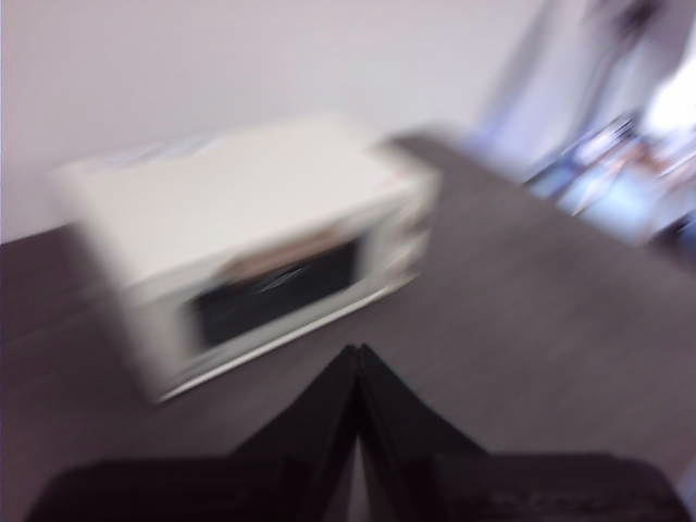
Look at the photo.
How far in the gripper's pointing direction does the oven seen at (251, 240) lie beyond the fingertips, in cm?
approx. 34.7 cm

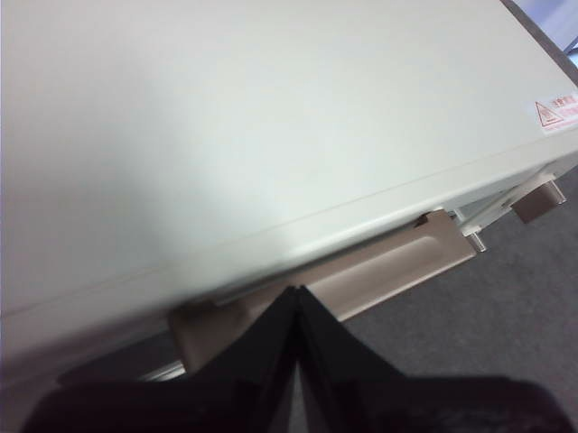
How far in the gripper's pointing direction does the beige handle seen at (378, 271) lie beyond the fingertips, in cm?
approx. 5.2 cm

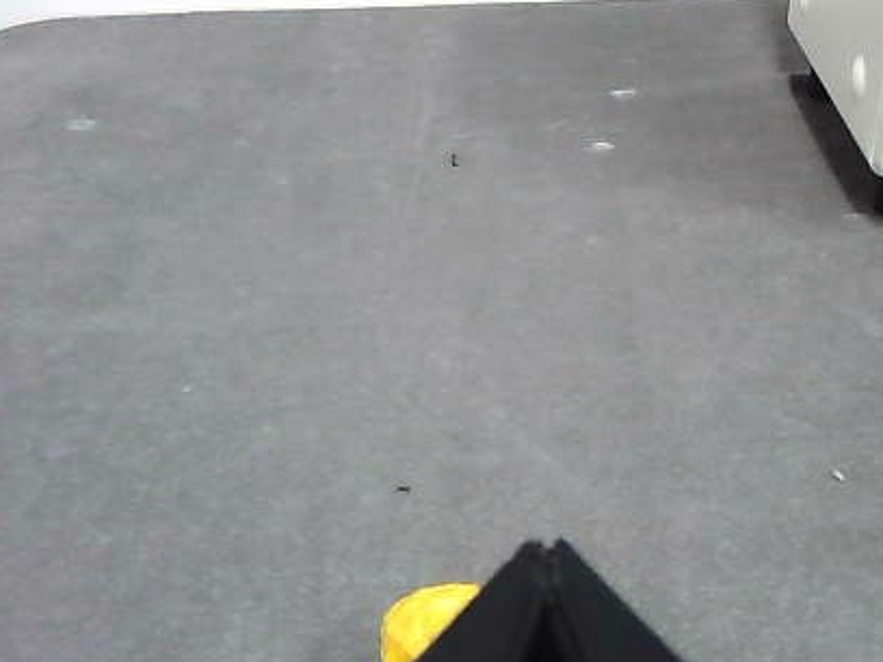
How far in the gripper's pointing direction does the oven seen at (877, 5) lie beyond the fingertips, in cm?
approx. 32.3 cm

